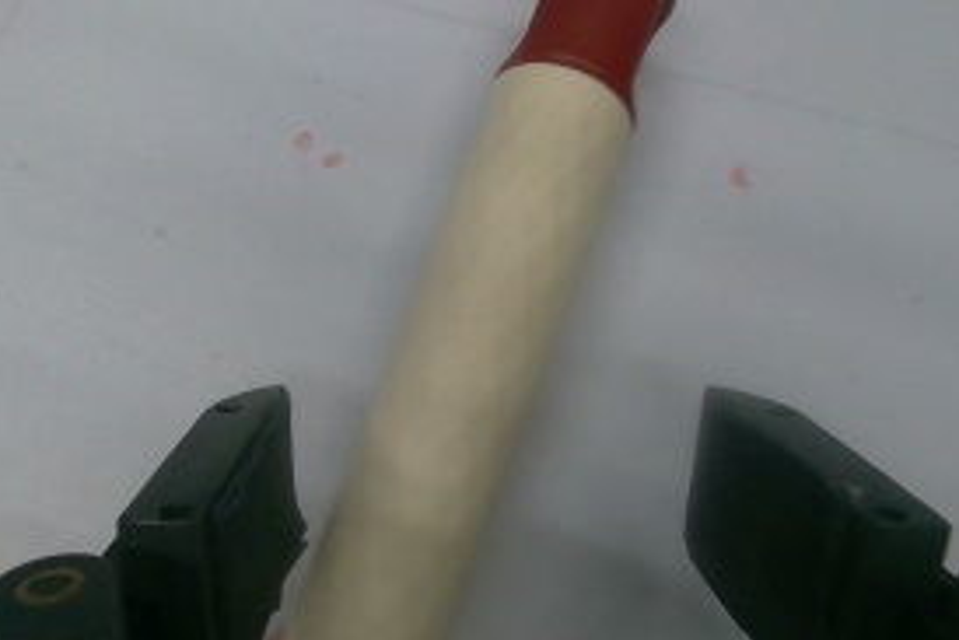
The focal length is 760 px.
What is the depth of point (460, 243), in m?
0.113
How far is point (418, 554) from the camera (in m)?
0.104
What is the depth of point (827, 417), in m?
0.123
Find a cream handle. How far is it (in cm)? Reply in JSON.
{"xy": [463, 351], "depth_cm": 10.8}
